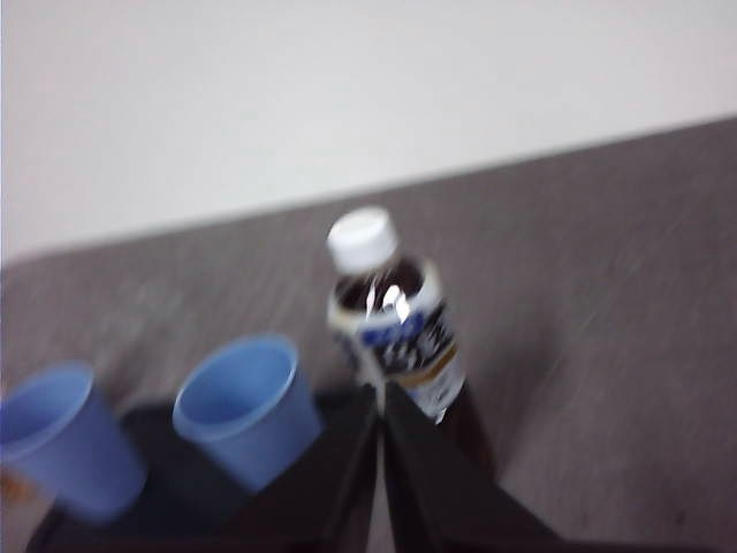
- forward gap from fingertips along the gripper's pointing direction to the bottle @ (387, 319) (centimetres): 12
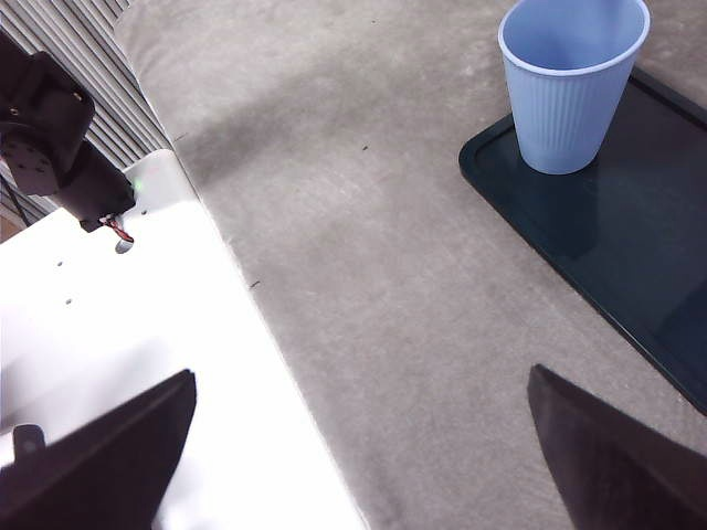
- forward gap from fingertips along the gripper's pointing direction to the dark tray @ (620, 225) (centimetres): 23
